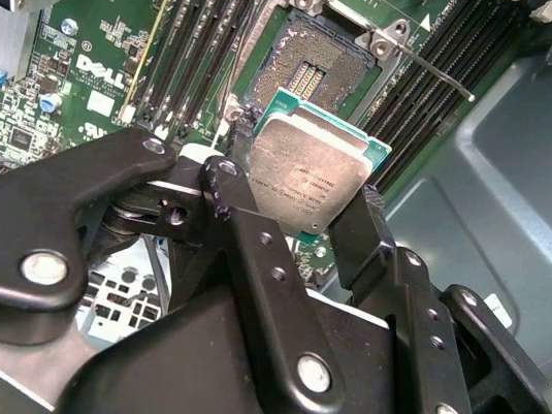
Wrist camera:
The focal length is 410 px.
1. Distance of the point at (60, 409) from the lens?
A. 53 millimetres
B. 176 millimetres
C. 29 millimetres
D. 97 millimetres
A.
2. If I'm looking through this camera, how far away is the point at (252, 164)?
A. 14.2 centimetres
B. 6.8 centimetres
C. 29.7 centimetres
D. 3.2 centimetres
A.
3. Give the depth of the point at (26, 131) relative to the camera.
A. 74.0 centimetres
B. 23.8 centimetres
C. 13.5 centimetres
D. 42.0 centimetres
B.
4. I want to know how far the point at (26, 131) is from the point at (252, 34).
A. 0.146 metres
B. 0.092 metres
A.
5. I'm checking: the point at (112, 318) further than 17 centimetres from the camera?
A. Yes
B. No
A.
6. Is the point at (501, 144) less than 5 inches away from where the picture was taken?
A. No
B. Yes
A.
